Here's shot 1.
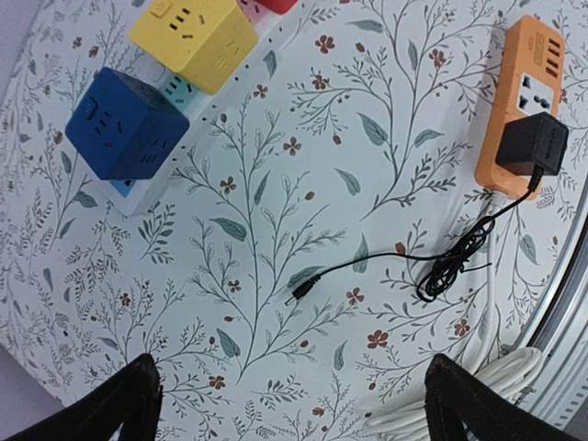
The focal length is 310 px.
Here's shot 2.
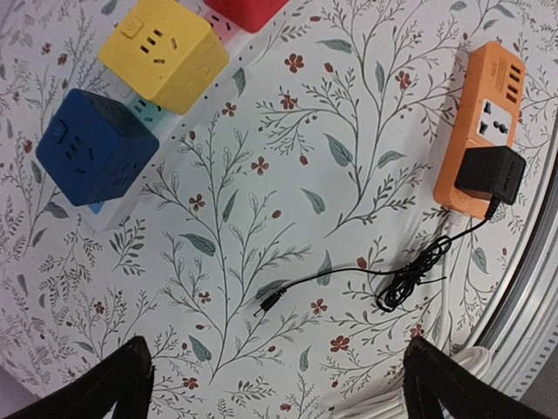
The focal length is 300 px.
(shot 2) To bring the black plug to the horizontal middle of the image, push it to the left.
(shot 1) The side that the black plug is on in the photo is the right.
